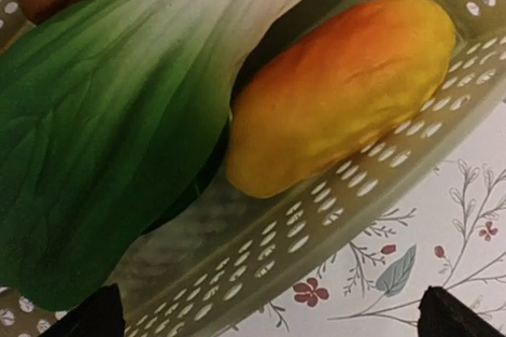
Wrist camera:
Q1. Looking from the camera, where would a wedge on the green-and-white vegetable located at (90, 125) stop it from drifting sideways into the yellow-orange fruit located at (357, 76), left or right?
A1. Right.

Q2. After a pan to centre the green-and-white vegetable located at (90, 125) that goes twice as far as needed, on which side of centre does the green-and-white vegetable located at (90, 125) end up, left or right?
A2. Right.

Q3. If one sentence says the yellow-orange fruit located at (357, 76) is not left of centre and another says the yellow-orange fruit located at (357, 76) is not right of centre, which sentence is correct, the second or the first?
A3. The first.

